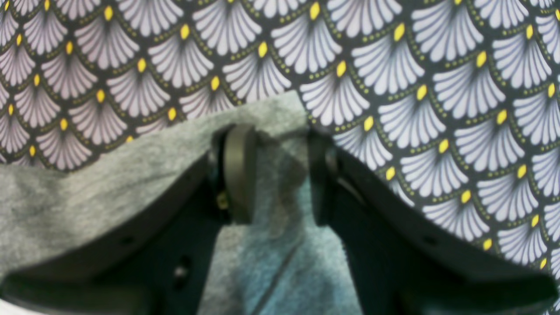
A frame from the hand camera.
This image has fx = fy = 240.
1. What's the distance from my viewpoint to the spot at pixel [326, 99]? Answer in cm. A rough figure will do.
~11 cm
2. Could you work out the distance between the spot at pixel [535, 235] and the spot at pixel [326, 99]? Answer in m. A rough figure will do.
~0.13 m
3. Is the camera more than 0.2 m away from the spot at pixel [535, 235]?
nope
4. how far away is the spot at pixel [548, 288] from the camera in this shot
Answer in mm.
~42 mm
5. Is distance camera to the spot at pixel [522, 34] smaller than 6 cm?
nope
